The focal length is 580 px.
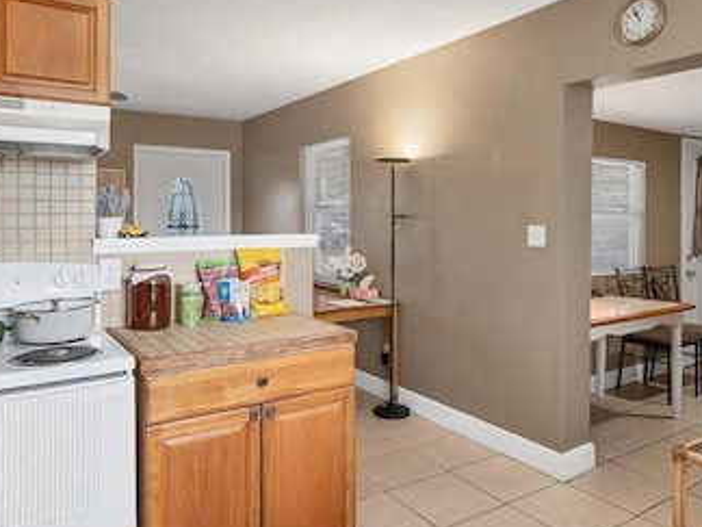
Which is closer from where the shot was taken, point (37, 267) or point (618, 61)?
point (37, 267)

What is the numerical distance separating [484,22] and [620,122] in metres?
2.50

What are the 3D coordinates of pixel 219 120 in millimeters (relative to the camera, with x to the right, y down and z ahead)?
(-1437, -1610, 6485)

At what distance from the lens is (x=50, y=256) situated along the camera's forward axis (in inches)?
90.5

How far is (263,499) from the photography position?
2087 mm

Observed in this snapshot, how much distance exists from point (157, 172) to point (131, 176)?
28 cm

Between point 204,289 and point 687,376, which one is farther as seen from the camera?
point 687,376

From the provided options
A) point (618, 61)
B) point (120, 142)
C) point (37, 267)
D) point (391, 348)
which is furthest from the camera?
point (120, 142)

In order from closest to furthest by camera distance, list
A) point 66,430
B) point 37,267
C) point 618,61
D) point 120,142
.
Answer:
point 66,430 < point 37,267 < point 618,61 < point 120,142

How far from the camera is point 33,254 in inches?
89.3

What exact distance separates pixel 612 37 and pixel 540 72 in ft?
1.41

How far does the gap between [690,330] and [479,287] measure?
7.22 ft

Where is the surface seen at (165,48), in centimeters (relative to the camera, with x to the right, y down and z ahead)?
(-121, -143, 384)

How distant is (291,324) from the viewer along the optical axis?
240 centimetres

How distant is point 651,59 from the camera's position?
2477 mm

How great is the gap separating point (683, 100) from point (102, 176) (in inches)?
183

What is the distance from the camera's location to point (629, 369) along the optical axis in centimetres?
496

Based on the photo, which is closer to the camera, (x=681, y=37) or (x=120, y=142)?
(x=681, y=37)

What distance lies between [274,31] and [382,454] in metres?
2.55

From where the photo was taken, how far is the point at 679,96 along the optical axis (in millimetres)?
4076

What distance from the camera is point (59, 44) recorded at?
2030 millimetres

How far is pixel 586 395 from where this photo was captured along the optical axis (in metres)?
3.16

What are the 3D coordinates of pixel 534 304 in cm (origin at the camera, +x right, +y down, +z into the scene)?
(101, 22, 315)
